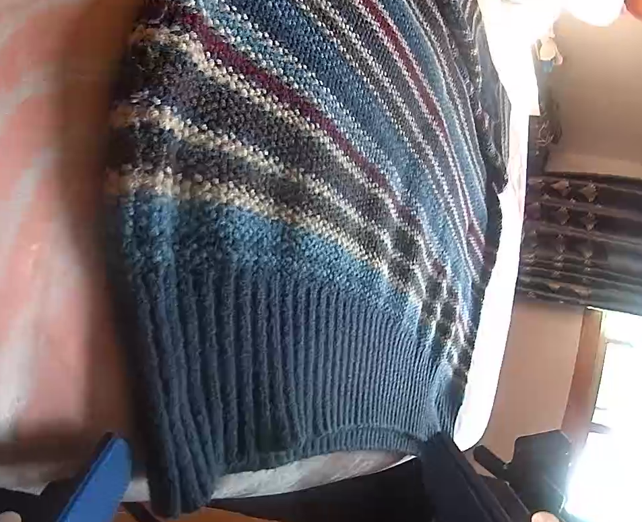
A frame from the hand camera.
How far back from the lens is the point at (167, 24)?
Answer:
About 10.7 cm.
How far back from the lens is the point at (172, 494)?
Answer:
About 10.9 cm.
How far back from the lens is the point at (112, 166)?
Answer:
About 10.3 cm.
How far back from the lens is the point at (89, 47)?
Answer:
About 9.4 cm.
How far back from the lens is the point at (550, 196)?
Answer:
About 262.6 cm.
